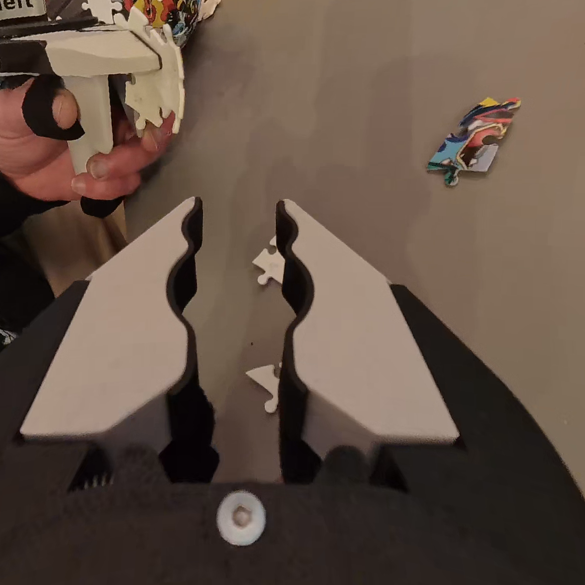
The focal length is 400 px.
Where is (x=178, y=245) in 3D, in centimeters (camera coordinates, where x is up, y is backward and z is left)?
(1.3, -10.2, 3.1)

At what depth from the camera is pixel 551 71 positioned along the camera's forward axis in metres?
0.178

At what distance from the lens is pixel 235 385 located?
21.8 centimetres

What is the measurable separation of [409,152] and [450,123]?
0.022 m

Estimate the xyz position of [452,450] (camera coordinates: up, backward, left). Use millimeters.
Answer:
(-23, -69, -24)

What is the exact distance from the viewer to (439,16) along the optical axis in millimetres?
209

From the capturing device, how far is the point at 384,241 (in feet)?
0.646

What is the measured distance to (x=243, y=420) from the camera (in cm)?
21.1

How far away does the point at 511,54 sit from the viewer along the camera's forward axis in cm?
18.7

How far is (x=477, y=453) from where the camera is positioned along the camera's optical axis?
6.9 centimetres

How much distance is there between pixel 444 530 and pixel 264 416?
0.157m

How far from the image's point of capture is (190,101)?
298mm

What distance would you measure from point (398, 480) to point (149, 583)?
0.036m

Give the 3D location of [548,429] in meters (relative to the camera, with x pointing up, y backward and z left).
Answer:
(-0.044, -0.156, -0.084)

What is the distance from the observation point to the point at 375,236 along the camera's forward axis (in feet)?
0.654
